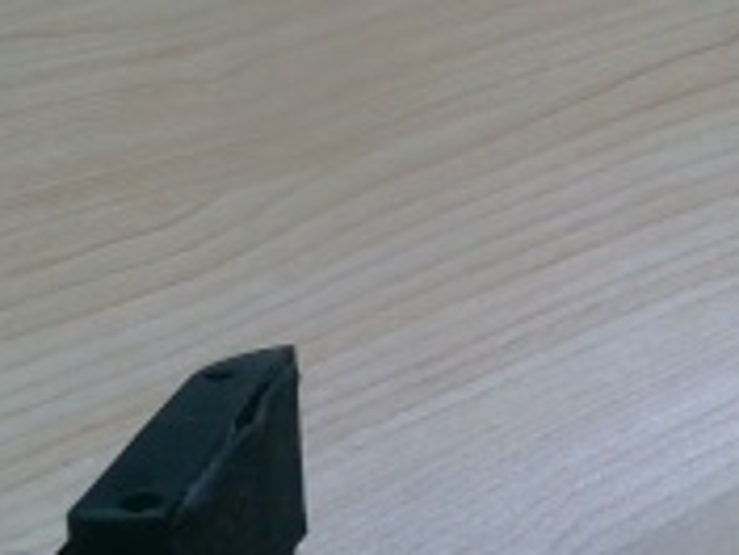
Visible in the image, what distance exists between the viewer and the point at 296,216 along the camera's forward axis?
0.707 ft

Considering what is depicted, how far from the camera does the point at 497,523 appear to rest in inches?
6.15

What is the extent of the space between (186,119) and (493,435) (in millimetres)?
123

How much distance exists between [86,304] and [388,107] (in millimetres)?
91

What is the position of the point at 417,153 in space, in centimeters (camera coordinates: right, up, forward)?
(1.2, 3.0, 22.9)

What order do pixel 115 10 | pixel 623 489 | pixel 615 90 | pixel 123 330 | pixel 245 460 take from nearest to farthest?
1. pixel 245 460
2. pixel 623 489
3. pixel 123 330
4. pixel 615 90
5. pixel 115 10

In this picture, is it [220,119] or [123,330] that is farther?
[220,119]

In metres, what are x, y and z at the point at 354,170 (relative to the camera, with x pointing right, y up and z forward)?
(-0.003, 0.025, 0.226)

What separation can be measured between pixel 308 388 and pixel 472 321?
0.120 feet

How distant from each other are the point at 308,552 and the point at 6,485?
58 mm

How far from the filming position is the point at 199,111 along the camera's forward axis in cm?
24.6

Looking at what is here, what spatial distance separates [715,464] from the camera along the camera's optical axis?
16.0 centimetres

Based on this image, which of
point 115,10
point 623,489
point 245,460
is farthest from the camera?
point 115,10

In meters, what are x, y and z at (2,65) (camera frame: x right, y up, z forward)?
(-0.098, 0.057, 0.267)

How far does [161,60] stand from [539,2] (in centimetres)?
10.9

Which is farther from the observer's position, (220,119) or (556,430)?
(220,119)

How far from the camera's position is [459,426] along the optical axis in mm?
171

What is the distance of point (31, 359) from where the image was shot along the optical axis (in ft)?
0.63

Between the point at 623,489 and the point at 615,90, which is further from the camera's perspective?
the point at 615,90

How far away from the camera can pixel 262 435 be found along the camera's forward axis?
8.9 centimetres

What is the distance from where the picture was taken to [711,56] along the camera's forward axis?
24.9 centimetres

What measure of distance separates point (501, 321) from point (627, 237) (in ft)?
0.13

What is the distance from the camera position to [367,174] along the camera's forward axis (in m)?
0.22
